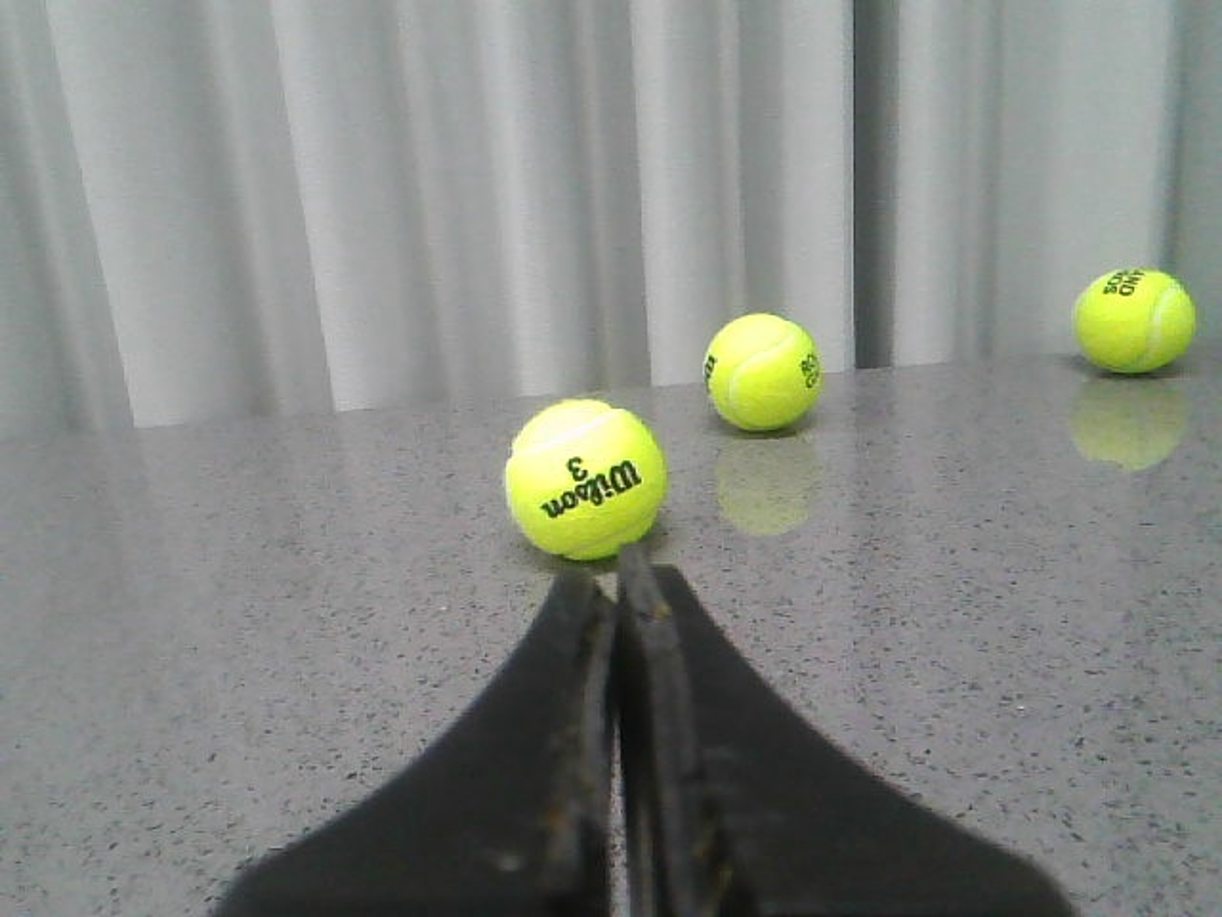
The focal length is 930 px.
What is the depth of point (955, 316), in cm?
67.0
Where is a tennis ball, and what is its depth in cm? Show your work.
Position in the image: (587, 467)
Opposite edges: (505, 479), (665, 479)
Size in pixels = 665 − 505 = 160 px
True size ≈ 6.7 cm
Depth = focal length × true size / size in pixels = 930 × 6.7 / 160 = 38.9 cm
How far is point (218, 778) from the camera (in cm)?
28.1
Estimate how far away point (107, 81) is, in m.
0.603
